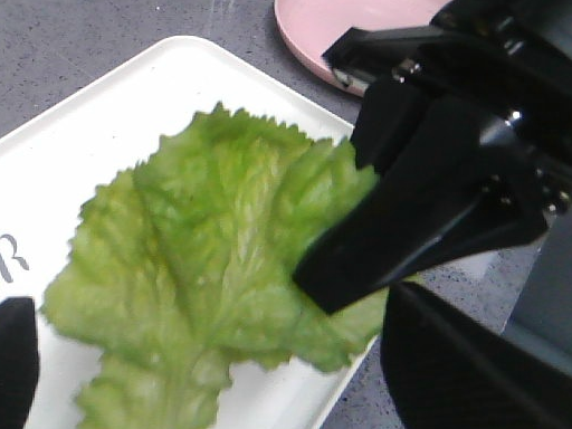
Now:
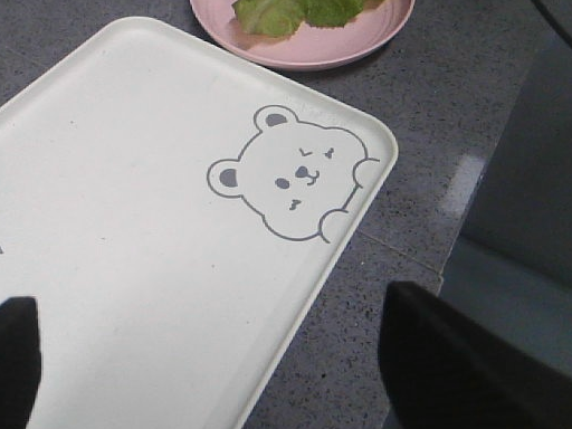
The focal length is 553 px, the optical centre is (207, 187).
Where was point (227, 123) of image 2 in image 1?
hidden
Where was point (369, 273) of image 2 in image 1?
hidden
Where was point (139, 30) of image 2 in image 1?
[190, 49]
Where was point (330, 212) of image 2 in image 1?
hidden
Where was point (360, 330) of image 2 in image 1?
hidden
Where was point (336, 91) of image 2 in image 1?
hidden
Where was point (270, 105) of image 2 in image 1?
hidden
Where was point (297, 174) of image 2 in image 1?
hidden
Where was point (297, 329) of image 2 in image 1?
[338, 396]
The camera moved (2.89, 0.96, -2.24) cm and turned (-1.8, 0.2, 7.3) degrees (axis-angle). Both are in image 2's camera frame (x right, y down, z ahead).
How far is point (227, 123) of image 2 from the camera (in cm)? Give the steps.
In image 1: hidden, so can't triangulate
Estimated depth ≈ 42.9 cm
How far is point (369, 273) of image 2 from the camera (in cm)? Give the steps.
In image 1: hidden, so can't triangulate
Estimated depth ≈ 35.8 cm
